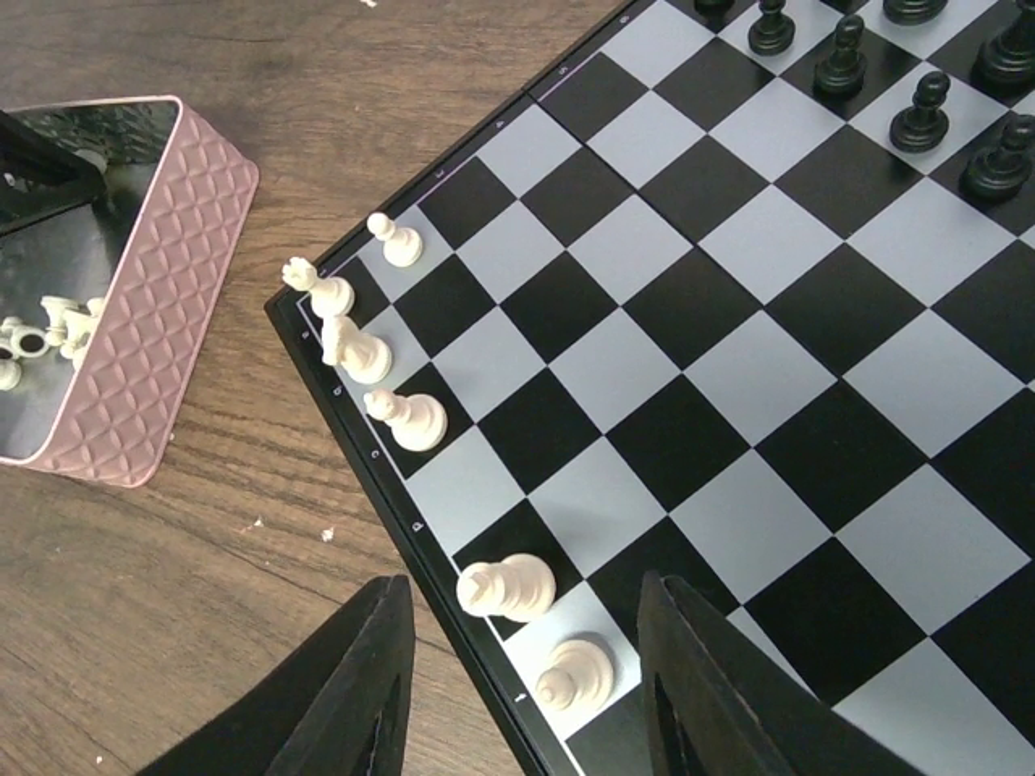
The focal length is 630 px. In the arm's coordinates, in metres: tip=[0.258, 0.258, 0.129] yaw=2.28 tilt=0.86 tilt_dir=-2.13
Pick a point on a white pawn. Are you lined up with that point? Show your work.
White pawn: pixel (515, 589)
Where the gripper would land if lowered straight down: (634, 624)
Gap right in the picture: about -0.026 m
Gap up in the picture: about 0.009 m
Picture right, in the arm's axes = (cos(yaw), sin(yaw)) = (cos(2.28), sin(2.28)) = (-0.651, 0.759)
Picture up, in the arm's axes = (-sin(yaw), cos(yaw)) = (-0.759, -0.651)
Move = gap right * picture right + gap up * picture up = -0.026 * (-0.651, 0.759) + 0.009 * (-0.759, -0.651) = (0.010, -0.026) m
Target = tip + move = (0.258, 0.258) + (0.010, -0.026) = (0.268, 0.232) m
Distance to move = sqrt(0.010^2 + (-0.026)^2) = 0.028 m
Lined up (within 0.02 m)? 0.028 >= 0.02, so no
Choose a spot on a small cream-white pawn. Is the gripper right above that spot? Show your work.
Small cream-white pawn: pixel (414, 419)
Where the gripper would land if lowered straight down: (634, 624)
Gap right in the picture: about -0.066 m
Gap up in the picture: about 0.064 m
Picture right, in the arm's axes = (cos(yaw), sin(yaw)) = (cos(2.28), sin(2.28)) = (-0.651, 0.759)
Picture up, in the arm's axes = (-sin(yaw), cos(yaw)) = (-0.759, -0.651)
Move = gap right * picture right + gap up * picture up = -0.066 * (-0.651, 0.759) + 0.064 * (-0.759, -0.651) = (-0.006, -0.092) m
Target = tip + move = (0.258, 0.258) + (-0.006, -0.092) = (0.252, 0.166) m
Distance to move = sqrt((-0.006)^2 + (-0.092)^2) = 0.092 m
Lined up (within 0.02 m)? 0.092 >= 0.02, so no
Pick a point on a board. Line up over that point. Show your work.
Board: pixel (717, 330)
Where the gripper would land if lowered straight down: (634, 624)
Gap right in the picture: about 0.032 m
Gap up in the picture: about 0.088 m
Picture right, in the arm's axes = (cos(yaw), sin(yaw)) = (cos(2.28), sin(2.28)) = (-0.651, 0.759)
Picture up, in the arm's axes = (-sin(yaw), cos(yaw)) = (-0.759, -0.651)
Move = gap right * picture right + gap up * picture up = 0.032 * (-0.651, 0.759) + 0.088 * (-0.759, -0.651) = (-0.088, -0.033) m
Target = tip + move = (0.258, 0.258) + (-0.088, -0.033) = (0.170, 0.225) m
Distance to move = sqrt((-0.088)^2 + (-0.033)^2) = 0.094 m
Lined up to begin with (within 0.02 m)? 0.094 >= 0.02, so no
